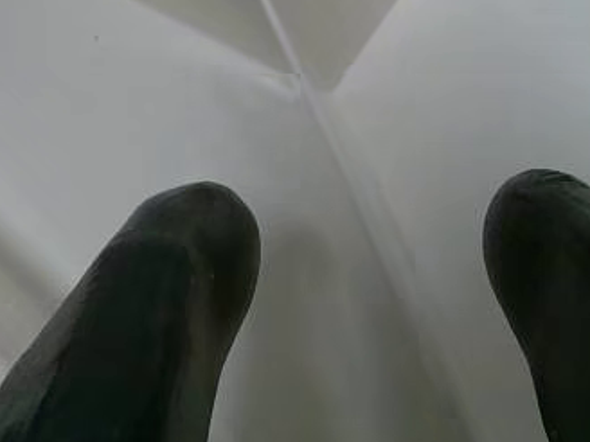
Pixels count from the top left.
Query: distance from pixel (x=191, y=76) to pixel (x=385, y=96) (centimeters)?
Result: 4.3
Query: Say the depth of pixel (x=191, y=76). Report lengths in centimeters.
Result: 15.5
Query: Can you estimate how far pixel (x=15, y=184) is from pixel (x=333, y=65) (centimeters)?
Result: 7.4
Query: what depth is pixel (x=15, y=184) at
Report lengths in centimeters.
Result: 16.0
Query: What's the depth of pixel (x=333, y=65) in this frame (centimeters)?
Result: 14.2
